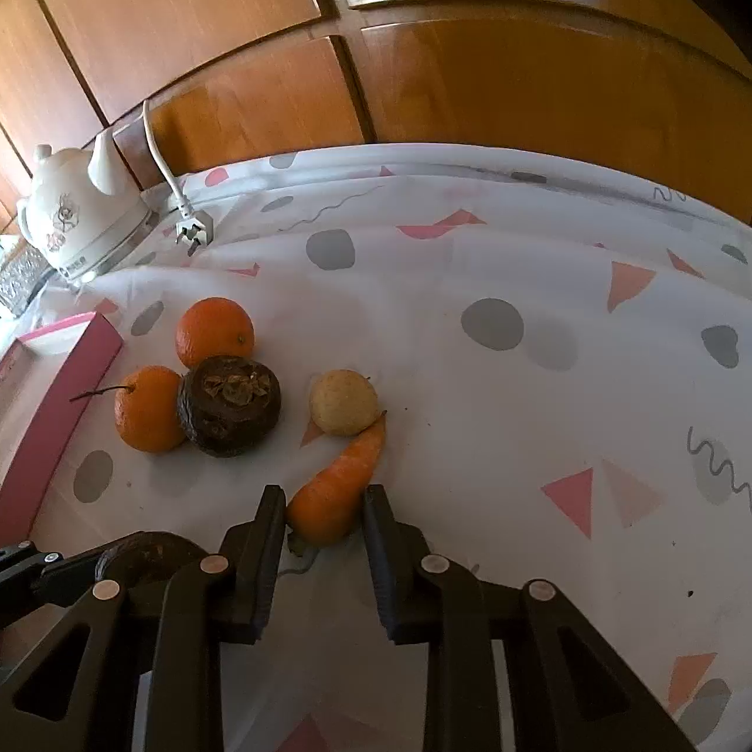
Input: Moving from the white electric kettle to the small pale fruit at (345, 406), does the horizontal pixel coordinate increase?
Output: yes
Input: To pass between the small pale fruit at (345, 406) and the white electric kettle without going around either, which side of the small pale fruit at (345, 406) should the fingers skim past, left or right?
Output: left
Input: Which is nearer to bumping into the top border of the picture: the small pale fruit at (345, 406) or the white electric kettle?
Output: the white electric kettle
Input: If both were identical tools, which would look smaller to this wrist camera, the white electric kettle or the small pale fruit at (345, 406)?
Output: the white electric kettle
